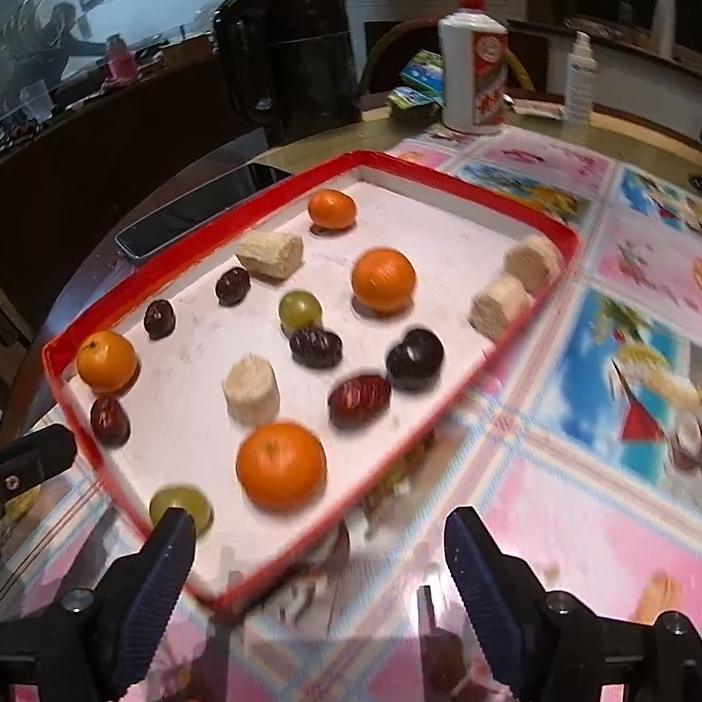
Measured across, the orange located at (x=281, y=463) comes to 4 cm.
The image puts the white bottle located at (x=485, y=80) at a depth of 35 cm.
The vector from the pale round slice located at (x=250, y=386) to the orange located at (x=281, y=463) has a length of 4 cm.
